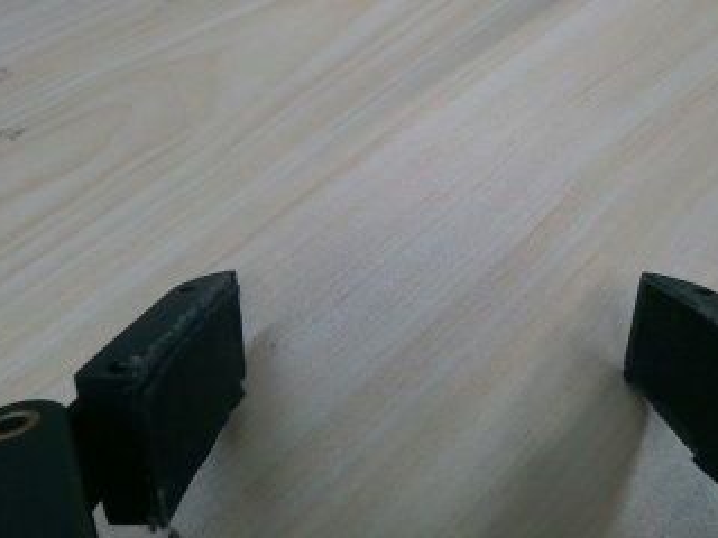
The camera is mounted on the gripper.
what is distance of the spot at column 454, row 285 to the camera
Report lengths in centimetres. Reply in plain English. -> The spot at column 454, row 285 appears at a camera distance of 11.4 centimetres.
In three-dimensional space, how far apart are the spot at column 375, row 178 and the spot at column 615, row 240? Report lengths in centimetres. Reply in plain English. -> As the crow flies, the spot at column 375, row 178 to the spot at column 615, row 240 is 6.3 centimetres.
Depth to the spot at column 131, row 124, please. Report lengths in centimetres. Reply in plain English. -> The camera is separated from the spot at column 131, row 124 by 14.4 centimetres.
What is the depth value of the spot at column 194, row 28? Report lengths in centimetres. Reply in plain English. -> The estimated depth of the spot at column 194, row 28 from the camera is 16.3 centimetres.
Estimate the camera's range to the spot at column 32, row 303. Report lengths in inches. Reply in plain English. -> The spot at column 32, row 303 is at a depth of 4.7 inches.
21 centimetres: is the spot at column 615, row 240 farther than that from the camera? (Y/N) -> N
